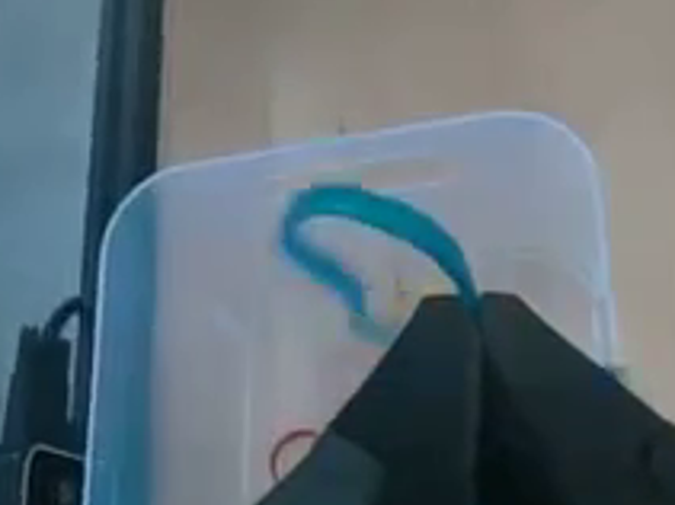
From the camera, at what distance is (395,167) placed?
0.36 meters

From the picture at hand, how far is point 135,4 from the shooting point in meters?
0.43

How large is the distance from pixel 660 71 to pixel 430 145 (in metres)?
0.08

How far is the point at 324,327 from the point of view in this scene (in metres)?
0.35

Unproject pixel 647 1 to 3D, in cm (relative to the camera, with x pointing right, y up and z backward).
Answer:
(10.8, 8.7, -35.6)

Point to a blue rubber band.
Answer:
(369,247)

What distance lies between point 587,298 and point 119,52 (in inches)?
8.61

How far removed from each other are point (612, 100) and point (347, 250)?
0.10 meters

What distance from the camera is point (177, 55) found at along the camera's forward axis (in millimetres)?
414

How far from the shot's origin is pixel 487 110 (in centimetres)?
36.3

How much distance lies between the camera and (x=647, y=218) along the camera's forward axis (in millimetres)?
329

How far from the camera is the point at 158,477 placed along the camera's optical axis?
0.35m

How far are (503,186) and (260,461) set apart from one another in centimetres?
12.1

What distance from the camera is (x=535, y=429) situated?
0.258 feet

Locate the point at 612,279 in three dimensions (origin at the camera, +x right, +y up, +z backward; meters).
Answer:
(0.086, -0.008, -0.326)
